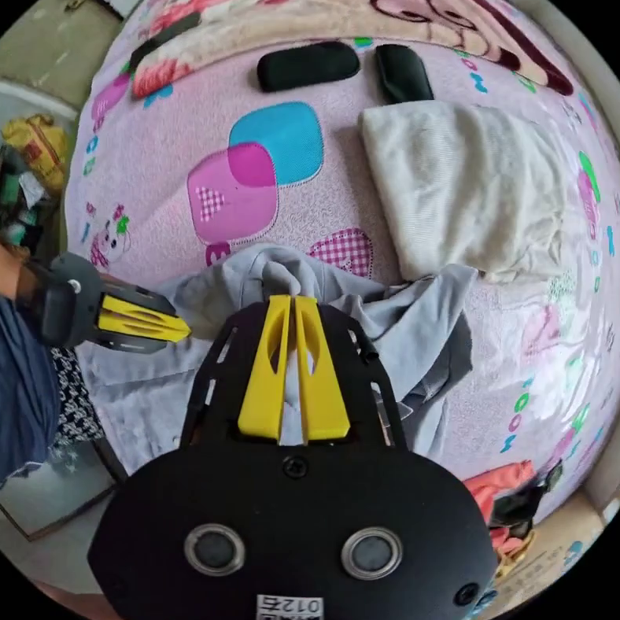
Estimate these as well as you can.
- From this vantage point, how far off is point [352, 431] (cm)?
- 6.3 cm
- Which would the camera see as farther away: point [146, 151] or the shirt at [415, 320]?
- point [146, 151]
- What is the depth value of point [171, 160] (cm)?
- 25.6 cm
